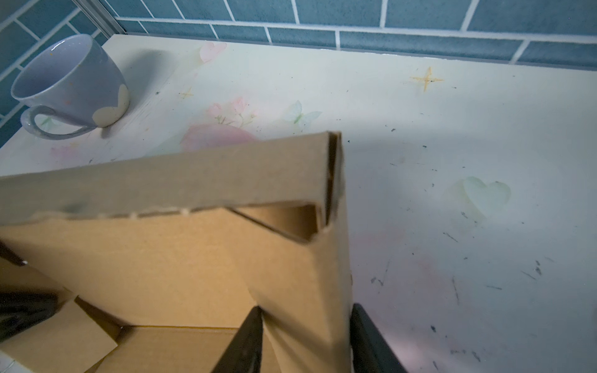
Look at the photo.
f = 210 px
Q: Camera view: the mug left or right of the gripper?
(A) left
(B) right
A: (A)
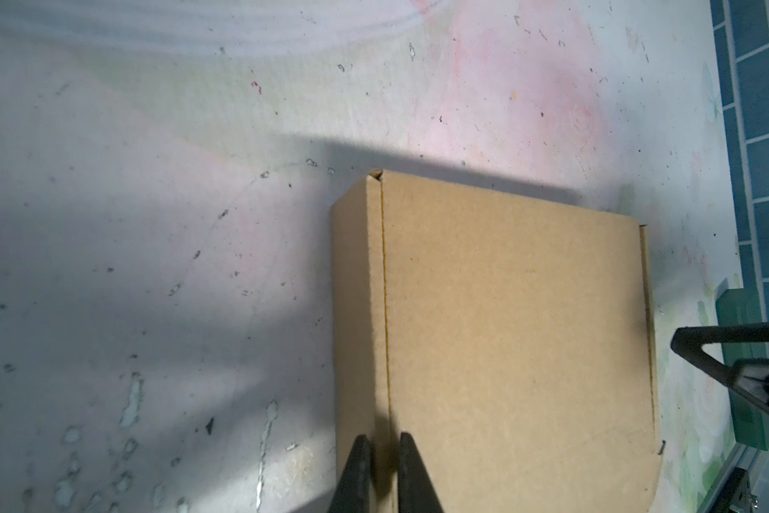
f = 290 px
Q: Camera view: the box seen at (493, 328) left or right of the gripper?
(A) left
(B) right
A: (B)
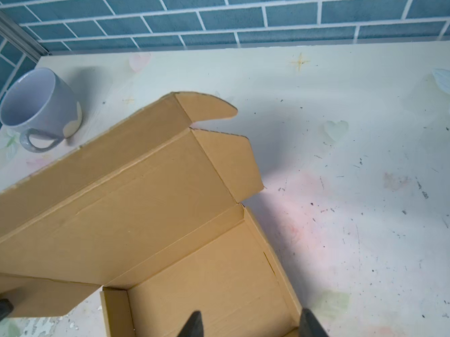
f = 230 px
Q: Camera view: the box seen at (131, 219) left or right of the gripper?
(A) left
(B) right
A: (A)
